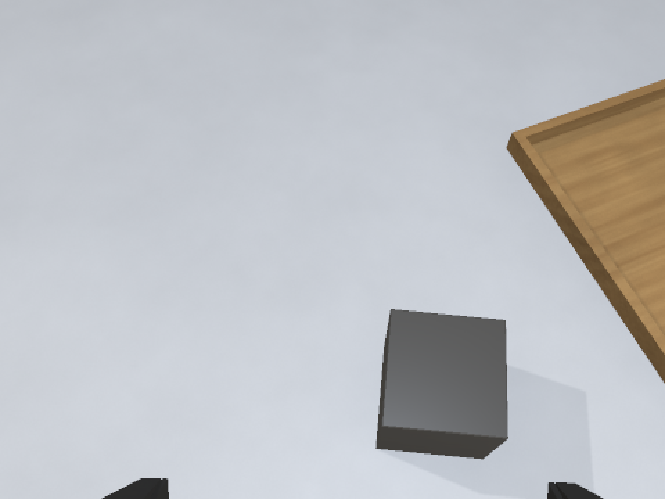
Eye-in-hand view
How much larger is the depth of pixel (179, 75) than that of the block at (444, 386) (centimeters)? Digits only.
15.0
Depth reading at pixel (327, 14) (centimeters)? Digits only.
42.4
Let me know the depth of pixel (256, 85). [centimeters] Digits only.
39.4
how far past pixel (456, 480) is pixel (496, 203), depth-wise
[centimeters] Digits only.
7.0
